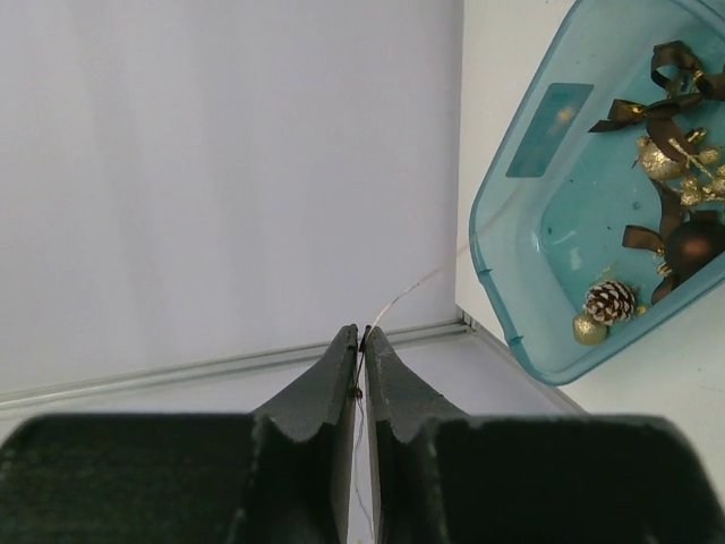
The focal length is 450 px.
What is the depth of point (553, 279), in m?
0.563
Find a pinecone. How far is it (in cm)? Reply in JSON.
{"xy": [610, 303], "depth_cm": 44.1}
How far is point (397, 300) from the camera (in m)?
0.847
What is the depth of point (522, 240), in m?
0.583
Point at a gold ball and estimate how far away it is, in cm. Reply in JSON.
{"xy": [590, 333], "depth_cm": 48.2}
